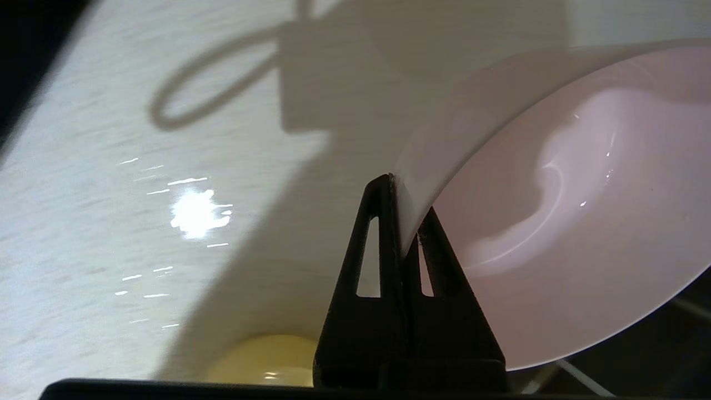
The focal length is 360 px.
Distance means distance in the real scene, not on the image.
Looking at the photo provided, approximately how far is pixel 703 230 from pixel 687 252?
1.0 centimetres

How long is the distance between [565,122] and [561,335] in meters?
0.093

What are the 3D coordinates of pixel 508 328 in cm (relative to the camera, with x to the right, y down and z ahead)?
(6.9, 5.6, 16.2)

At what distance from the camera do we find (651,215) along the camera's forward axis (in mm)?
153

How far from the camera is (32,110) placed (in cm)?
19.4

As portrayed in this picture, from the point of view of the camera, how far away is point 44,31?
0.185 metres

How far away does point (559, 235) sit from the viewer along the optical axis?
0.172 m

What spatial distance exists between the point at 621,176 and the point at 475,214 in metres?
0.064

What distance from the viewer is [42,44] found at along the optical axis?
0.186 m

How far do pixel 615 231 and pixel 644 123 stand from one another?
0.049 meters

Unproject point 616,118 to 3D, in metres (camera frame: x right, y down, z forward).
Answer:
(0.106, -0.035, 0.145)

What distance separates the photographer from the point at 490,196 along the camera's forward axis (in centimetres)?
16.8

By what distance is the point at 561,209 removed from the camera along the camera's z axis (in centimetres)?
17.0

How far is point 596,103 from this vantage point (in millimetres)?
145

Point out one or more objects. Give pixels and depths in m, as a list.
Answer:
- pale pink bowl (561, 211): 0.170 m
